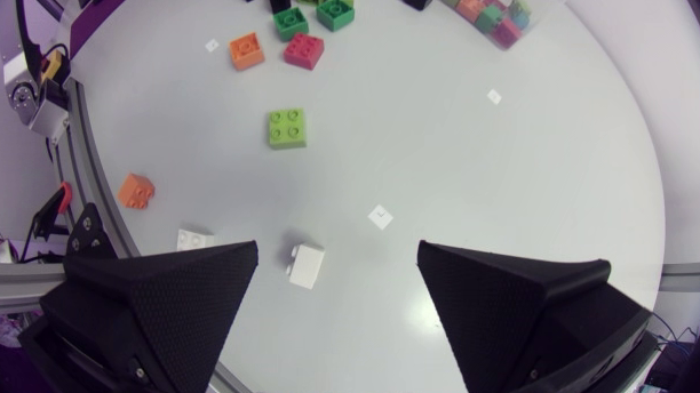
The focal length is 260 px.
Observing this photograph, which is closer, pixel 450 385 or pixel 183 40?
pixel 450 385

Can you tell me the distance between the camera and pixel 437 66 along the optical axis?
0.26 metres

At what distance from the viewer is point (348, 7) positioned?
23.6cm

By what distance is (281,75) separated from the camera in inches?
9.66

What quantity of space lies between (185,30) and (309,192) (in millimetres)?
293

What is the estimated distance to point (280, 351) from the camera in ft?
0.70

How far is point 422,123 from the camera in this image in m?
0.24

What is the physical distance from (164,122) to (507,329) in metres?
0.33

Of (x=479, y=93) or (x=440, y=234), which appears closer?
(x=440, y=234)

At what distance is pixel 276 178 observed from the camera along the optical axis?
233 mm

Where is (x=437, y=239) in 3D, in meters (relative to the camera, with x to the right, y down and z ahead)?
(0.082, 0.041, 0.233)

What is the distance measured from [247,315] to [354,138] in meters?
0.20

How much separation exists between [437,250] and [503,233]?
19.5cm

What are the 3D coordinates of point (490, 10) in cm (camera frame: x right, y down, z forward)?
(17.5, -22.3, 22.3)

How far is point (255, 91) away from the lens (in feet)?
0.80

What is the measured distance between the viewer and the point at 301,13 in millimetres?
232
